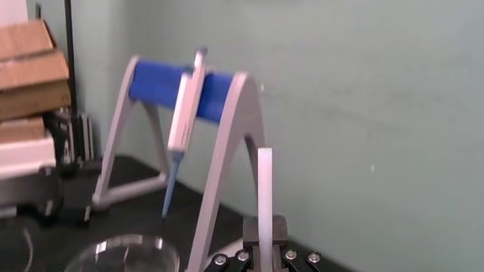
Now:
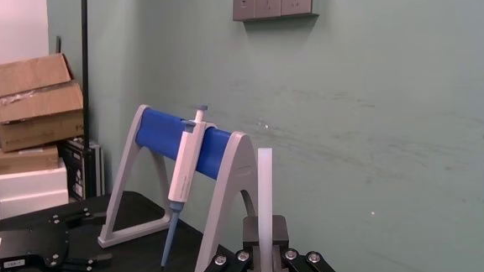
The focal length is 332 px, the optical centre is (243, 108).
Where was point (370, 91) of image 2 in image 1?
[371, 43]
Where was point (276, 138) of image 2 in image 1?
[273, 98]
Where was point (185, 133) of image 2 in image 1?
[184, 77]
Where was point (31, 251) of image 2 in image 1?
[23, 198]
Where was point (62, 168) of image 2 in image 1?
[49, 138]
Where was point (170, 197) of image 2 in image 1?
[169, 147]
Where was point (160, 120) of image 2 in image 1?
[154, 70]
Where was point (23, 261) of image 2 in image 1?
[14, 208]
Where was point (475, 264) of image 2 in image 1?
[474, 211]
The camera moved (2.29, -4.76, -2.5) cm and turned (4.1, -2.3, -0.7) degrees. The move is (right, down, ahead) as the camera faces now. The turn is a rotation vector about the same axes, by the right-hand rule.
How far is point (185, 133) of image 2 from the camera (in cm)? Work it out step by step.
Match in image 1: (184, 77)
Lens distortion: small
With the camera's turn undone = (184, 77) rotated by (-4.1, 2.3, 0.7) degrees = (198, 100)
Shift in y = 100 - 133 = -33 px
Pixels from centre = 100 - 108 = -8 px
Depth = (focal length × move down - pixels from centre × move ahead) / shift = (332 × (-4.76) - (-8) × (-2.5)) / (-33) = (-1580.32 - 20) / (-33) = -1600.32 / (-33) = 48.5 cm
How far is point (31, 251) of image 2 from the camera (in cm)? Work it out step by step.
Match in image 1: (23, 198)
Lens distortion: small
With the camera's turn undone = (23, 198) rotated by (-4.1, 2.3, 0.7) degrees = (36, 219)
Shift in y = 219 - 251 = -32 px
Pixels from centre = 219 - 108 = 111 px
Depth = (focal length × move down - pixels from centre × move ahead) / shift = (332 × (-4.76) - 111 × (-2.5)) / (-32) = (-1580.32 - (-277.5)) / (-32) = -1302.82 / (-32) = 40.7 cm
